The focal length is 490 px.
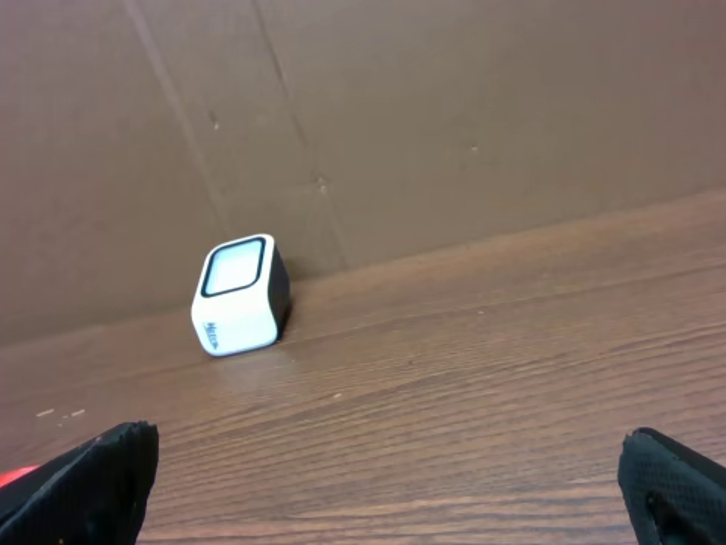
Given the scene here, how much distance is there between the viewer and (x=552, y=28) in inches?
20.04

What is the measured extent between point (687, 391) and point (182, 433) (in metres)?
0.409

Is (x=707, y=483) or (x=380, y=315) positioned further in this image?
(x=380, y=315)

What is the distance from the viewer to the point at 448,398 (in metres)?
0.383

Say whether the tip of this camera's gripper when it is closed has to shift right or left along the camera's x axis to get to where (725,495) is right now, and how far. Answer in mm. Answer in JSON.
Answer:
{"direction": "right", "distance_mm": 44}

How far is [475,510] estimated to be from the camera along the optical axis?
0.289 metres

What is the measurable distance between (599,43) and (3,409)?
80.5cm

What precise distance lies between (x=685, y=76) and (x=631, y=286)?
25.7cm

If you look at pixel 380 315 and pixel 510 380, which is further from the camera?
pixel 380 315

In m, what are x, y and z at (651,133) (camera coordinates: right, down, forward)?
(0.329, -0.158, 0.538)

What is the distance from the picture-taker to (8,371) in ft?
2.334

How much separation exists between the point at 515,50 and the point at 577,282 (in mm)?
261

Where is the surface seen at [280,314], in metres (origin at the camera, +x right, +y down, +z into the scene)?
(-0.093, 0.048, 0.568)

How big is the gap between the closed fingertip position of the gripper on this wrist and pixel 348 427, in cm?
30.8

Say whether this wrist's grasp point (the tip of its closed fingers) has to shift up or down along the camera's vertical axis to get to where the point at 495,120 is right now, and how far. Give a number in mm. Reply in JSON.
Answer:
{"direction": "up", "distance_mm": 211}

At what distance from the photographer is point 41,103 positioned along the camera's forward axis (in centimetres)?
63.9

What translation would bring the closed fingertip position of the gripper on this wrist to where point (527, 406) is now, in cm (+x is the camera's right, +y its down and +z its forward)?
(11.5, 6.3, 25.5)

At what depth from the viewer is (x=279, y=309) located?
56.4cm

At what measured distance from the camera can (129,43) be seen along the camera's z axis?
1.925 ft

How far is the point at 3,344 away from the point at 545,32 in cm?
92.2

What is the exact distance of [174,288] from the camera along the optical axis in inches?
28.91

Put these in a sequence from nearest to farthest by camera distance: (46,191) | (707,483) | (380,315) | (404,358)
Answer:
(707,483) → (404,358) → (380,315) → (46,191)

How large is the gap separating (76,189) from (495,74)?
569 mm

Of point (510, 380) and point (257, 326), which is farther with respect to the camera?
point (257, 326)

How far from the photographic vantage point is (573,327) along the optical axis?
1.355ft

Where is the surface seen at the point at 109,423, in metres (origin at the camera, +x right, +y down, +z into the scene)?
(-0.255, 0.152, 0.506)

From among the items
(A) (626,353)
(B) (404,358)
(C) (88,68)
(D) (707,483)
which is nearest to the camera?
(D) (707,483)
